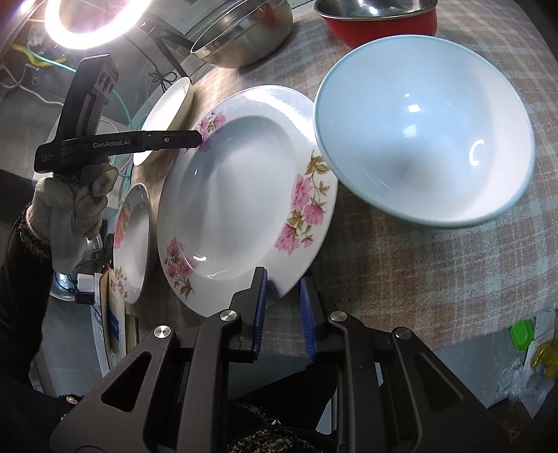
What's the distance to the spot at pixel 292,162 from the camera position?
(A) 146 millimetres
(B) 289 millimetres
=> A
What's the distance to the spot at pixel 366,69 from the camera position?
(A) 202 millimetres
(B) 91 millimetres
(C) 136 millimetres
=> B
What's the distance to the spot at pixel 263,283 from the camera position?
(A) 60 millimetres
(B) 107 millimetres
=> B
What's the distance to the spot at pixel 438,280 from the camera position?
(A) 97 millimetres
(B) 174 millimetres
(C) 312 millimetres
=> A
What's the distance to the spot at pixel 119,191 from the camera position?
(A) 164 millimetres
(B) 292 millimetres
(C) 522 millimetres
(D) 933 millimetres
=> C
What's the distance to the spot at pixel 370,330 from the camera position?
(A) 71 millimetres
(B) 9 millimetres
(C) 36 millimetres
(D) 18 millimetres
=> A
